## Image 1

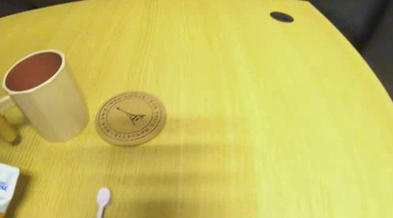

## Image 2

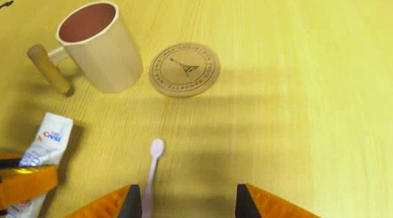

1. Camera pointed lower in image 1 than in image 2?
no
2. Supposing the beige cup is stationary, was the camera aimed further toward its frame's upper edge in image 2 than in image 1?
no
